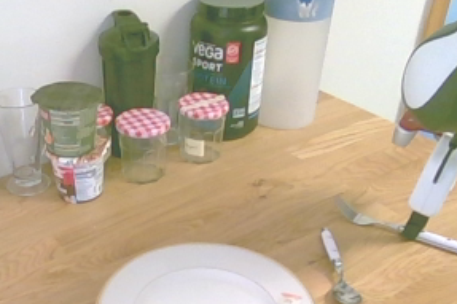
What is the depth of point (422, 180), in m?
0.71
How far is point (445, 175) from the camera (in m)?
0.70
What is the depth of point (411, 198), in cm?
73.0
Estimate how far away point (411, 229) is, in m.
0.85
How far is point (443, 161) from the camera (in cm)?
68.4
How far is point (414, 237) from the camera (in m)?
0.85
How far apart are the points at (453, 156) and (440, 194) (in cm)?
4.4
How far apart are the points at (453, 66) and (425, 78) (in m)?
0.03
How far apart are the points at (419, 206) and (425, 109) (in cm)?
16.2
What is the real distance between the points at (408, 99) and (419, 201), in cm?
15.1
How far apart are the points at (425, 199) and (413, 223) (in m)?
0.13
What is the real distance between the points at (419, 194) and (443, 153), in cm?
5.2
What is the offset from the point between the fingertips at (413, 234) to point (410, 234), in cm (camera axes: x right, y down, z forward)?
-0.9, 0.0, -1.1
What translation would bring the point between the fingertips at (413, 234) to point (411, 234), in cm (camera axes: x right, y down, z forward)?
-0.8, 0.0, -1.3
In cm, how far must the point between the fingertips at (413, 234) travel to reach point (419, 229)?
2.7
